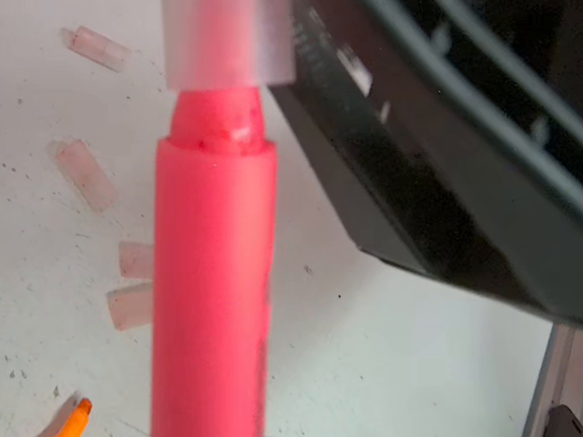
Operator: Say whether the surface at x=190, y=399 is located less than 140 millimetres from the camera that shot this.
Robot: yes
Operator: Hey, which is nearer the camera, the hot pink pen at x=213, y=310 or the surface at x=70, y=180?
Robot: hot pink pen at x=213, y=310
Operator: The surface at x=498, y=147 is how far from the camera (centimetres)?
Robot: 7.2
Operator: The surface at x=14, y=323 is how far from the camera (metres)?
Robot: 0.248
